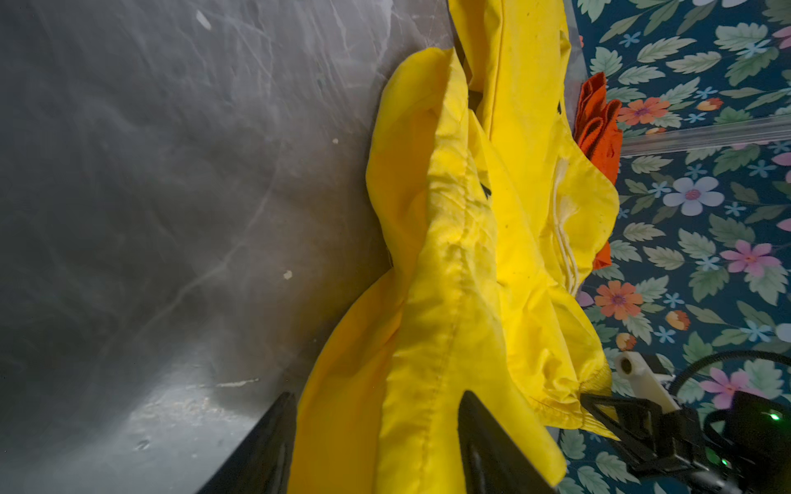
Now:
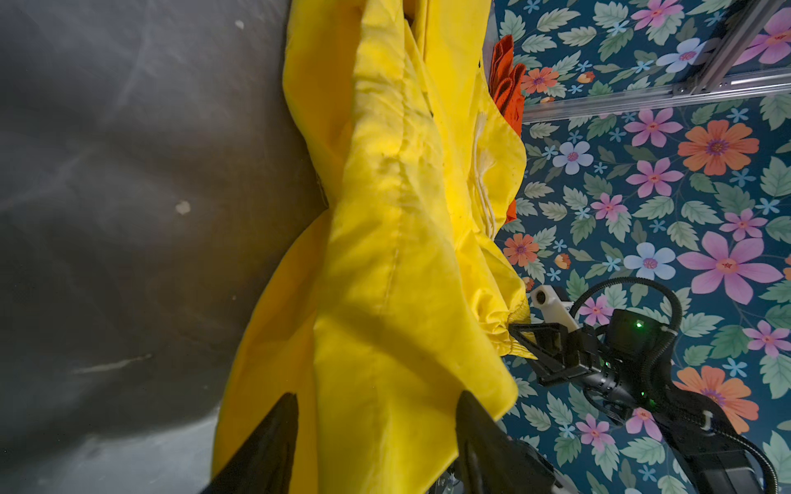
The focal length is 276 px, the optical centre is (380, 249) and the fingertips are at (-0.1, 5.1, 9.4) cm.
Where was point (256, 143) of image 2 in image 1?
[340, 223]
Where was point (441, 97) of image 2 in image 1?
[507, 164]
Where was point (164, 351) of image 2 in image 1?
[265, 377]
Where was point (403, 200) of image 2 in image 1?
[463, 283]
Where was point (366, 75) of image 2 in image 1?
[437, 175]
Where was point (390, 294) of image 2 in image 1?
[447, 356]
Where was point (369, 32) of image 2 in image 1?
[441, 141]
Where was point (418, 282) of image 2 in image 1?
[471, 353]
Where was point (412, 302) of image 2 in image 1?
[466, 367]
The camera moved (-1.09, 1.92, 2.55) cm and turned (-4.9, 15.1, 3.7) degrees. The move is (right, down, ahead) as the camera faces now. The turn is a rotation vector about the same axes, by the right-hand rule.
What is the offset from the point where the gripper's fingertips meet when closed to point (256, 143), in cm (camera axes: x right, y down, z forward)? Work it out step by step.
Match in image 1: (340, 223)
Lens distortion: small, but non-square pixels can throw off triangulation
Depth ≈ 12.3 cm
Right of the camera ≈ -5.5 cm
Down from the camera ≈ -4.4 cm
Offset = (right, down, depth) - fingertips = (-5.5, -4.4, 12.3) - (-0.1, 5.1, 9.4) = (-5.4, -9.5, 2.9) cm
Would the fingertips close on that exact spot? no
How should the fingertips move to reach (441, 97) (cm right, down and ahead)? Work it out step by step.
Match in image 1: (507, 164)
Lens distortion: small, but non-square pixels can throw off triangulation
Depth ≈ 22.5 cm
Right of the camera ≈ 5.0 cm
Down from the camera ≈ -11.7 cm
Offset = (right, down, depth) - fingertips = (5.0, -11.7, 22.5) - (-0.1, 5.1, 9.4) = (5.1, -16.8, 13.1) cm
Would the fingertips close on that exact spot? no
